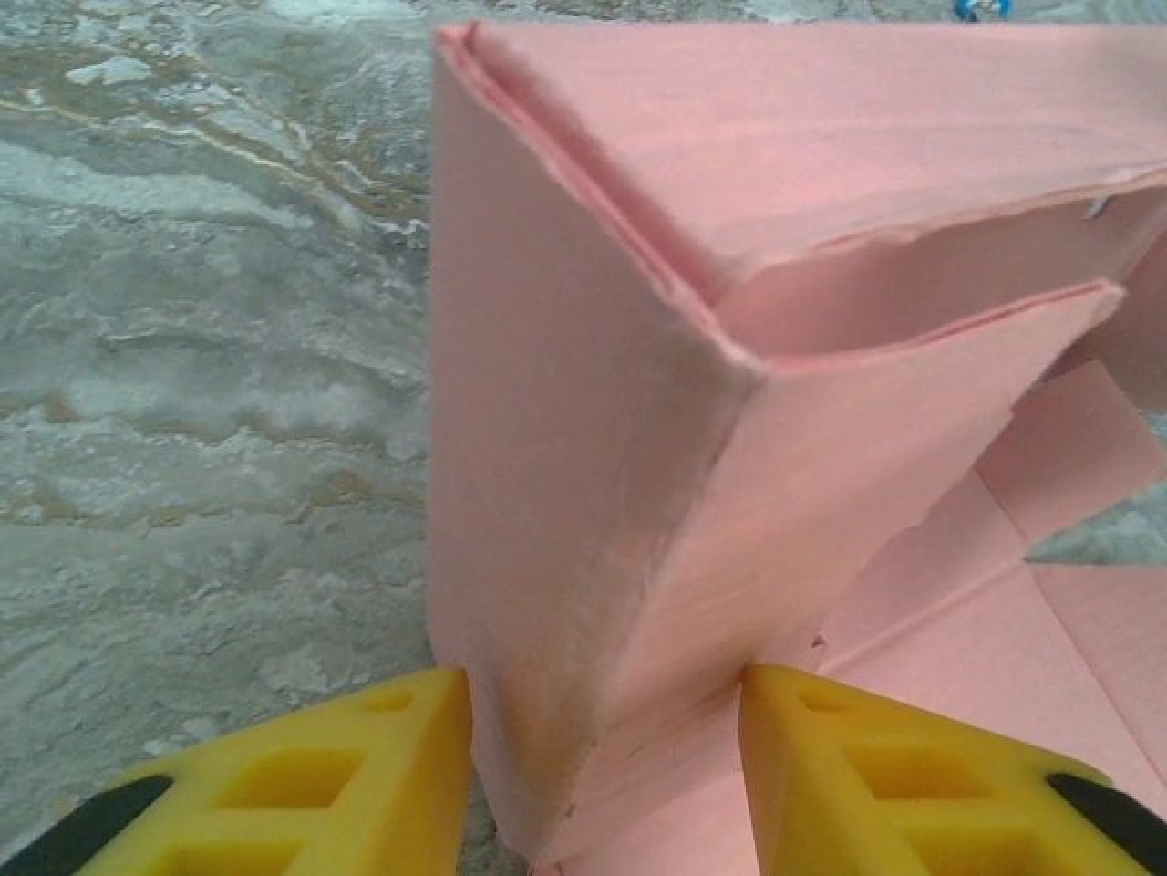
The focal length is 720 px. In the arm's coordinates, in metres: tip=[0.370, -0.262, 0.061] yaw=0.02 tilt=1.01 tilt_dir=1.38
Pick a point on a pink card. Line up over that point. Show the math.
Pink card: at (799, 302)
Going straight down, the gripper lands at: (602, 708)
Gap right in the image ~ -0.005 m (measured parallel to the ground, though from here the point appears right of the landing spot)
Gap up in the image ~ 0.017 m
Image right, in the arm's axes = (cos(yaw), sin(yaw)) = (cos(0.02), sin(0.02)) = (1.000, 0.020)
Image up, in the arm's axes = (-sin(yaw), cos(yaw)) = (-0.020, 1.000)
Move = gap right * image right + gap up * image up = -0.005 * (1.000, 0.020) + 0.017 * (-0.020, 1.000) = (-0.005, 0.017) m
Target = tip + move = (0.370, -0.262) + (-0.005, 0.017) = (0.365, -0.245) m
Length of the move = sqrt((-0.005)**2 + 0.017**2) = 0.018 m
Lined up already (within 0.02 m)? 0.018 < 0.02, so yes
